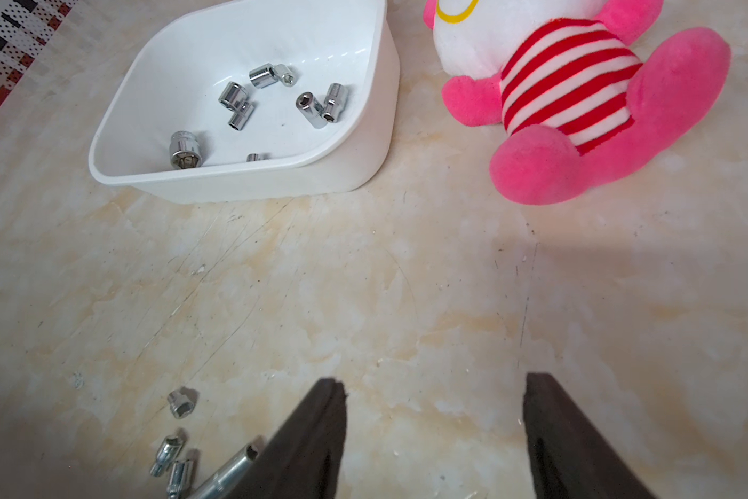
> Along the viewing direction, how far away is the wide chrome socket seen at (307,103)?
(A) 18.7 centimetres
(B) 7.2 centimetres
(C) 11.6 centimetres
(D) 30.2 centimetres
D
> Relative to my gripper, is the wide chrome socket seen at (307,103) on the left or the right?
(A) right
(B) left
B
